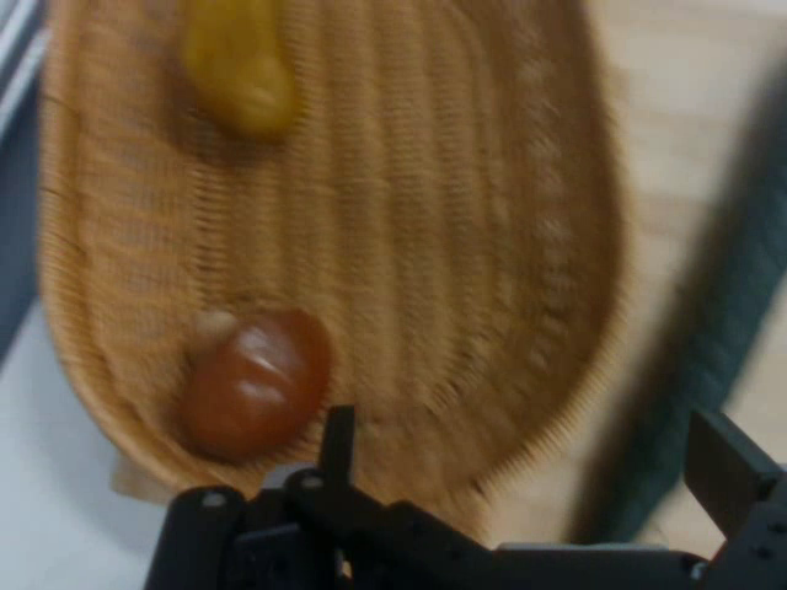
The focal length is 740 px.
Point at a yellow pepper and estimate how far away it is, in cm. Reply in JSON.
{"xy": [241, 63], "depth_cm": 37.1}
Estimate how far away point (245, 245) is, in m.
0.398
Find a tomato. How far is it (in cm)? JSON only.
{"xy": [256, 385], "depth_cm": 34.1}
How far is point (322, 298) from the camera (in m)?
0.387
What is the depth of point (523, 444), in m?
0.325
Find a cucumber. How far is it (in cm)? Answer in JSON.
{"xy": [726, 333], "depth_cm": 36.6}
